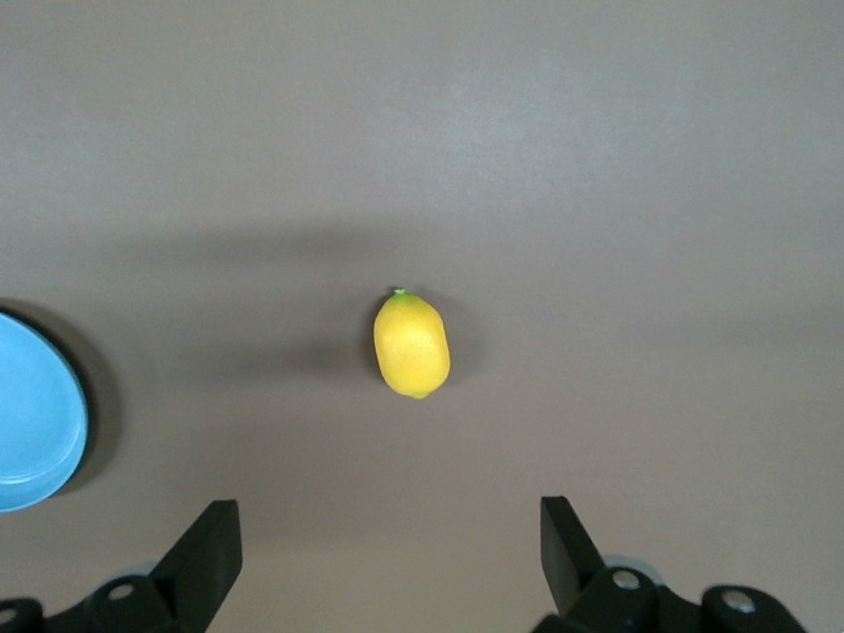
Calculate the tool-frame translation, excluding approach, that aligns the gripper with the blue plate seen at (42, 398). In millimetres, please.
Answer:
Left 333 mm, down 47 mm.
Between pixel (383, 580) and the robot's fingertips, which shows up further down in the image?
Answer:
Pixel (383, 580).
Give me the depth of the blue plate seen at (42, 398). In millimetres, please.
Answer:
About 459 mm.
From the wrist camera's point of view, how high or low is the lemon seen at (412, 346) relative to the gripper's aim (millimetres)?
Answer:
Up 10 mm.
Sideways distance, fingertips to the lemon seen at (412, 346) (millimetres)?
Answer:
Right 3 mm.
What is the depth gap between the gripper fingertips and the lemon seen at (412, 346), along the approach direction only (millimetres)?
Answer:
About 245 mm.
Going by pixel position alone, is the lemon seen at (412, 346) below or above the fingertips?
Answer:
Above.
